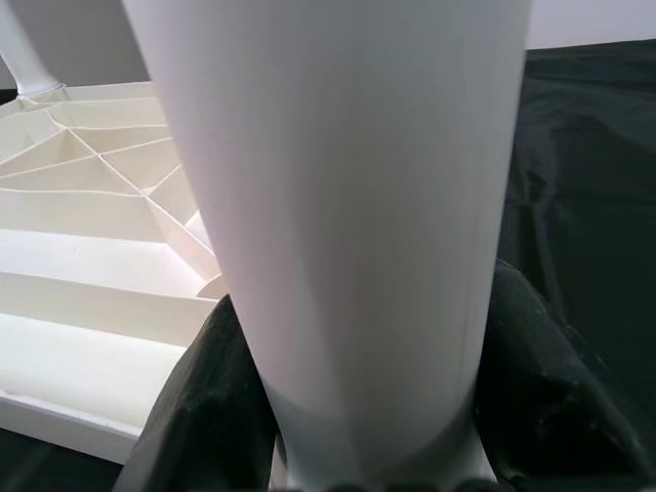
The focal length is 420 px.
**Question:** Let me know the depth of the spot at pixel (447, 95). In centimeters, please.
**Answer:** approx. 4.9 cm

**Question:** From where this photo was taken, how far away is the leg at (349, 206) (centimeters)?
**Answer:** approx. 5.4 cm

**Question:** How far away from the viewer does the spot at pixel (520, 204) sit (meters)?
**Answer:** approx. 0.285 m

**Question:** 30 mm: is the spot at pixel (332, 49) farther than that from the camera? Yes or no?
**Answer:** yes

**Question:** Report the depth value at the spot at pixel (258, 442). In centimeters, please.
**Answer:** approx. 6.2 cm

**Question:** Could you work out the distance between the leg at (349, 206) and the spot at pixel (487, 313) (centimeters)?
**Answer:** approx. 2.6 cm

